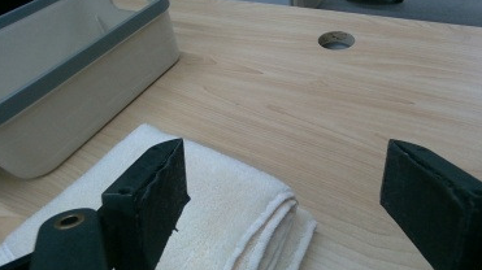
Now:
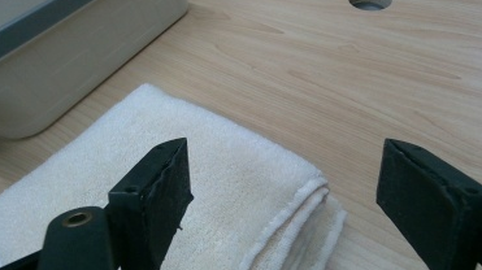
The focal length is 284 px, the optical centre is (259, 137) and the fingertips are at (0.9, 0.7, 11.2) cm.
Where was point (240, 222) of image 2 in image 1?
[224, 232]
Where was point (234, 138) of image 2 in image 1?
[217, 164]
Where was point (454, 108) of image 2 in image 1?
[409, 129]
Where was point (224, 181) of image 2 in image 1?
[210, 199]
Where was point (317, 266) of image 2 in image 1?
[291, 267]
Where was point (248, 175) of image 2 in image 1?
[230, 194]
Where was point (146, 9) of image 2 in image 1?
[143, 60]
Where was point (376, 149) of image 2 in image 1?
[343, 168]
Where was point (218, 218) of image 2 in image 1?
[206, 231]
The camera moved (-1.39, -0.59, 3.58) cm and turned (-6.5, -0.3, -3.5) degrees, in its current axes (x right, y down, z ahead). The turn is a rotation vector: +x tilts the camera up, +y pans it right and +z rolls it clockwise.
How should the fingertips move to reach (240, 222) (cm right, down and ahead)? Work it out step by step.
Match in image 1: (224, 232)
Lens distortion: small
Without the rotation = (224, 232) rotated by (6.5, 0.3, 3.5) degrees = (222, 195)
Shift in y = 195 - 222 = -27 px
Pixels from centre = 195 - 137 = 58 px
Depth = (focal length * move down - pixels from centre * move ahead) / shift = (284 * (-0.59) - 58 * 3.58) / (-27) = (-167.56 - 207.64) / (-27) = -375.2 / (-27) = 13.9 cm
Right of the camera = (x - centre x) * depth / focal length = (240 - 259) * 13.9 / 284 = -0.9 cm
Down from the camera = (y - centre y) * depth / focal length = (222 - 137) * 13.9 / 284 = 4.2 cm
Offset = (right, down, depth) - fingertips = (-0.9, 4.2, 13.9) - (0.9, 0.7, 11.2) = (-1.8, 3.5, 2.7) cm
Between the fingers? no
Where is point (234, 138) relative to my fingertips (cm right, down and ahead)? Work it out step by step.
Match in image 1: (217, 164)
Lens distortion: small
Without the rotation = (217, 164) rotated by (6.5, 0.3, 3.5) degrees = (218, 129)
Shift in x = 218 - 234 = -16 px
Pixels from centre = 218 - 259 = -41 px
Depth = (focal length * move right - pixels from centre * move ahead) / shift = (284 * (-1.39) - (-41) * 3.58) / (-16) = (-394.76 - (-146.78)) / (-16) = -247.98 / (-16) = 15.5 cm
Right of the camera = (x - centre x) * depth / focal length = (234 - 259) * 15.5 / 284 = -1.4 cm
Down from the camera = (y - centre y) * depth / focal length = (138 - 137) * 15.5 / 284 = 0.1 cm
Offset = (right, down, depth) - fingertips = (-1.4, 0.1, 15.5) - (0.9, 0.7, 11.2) = (-2.3, -0.6, 4.3) cm
Between the fingers? no
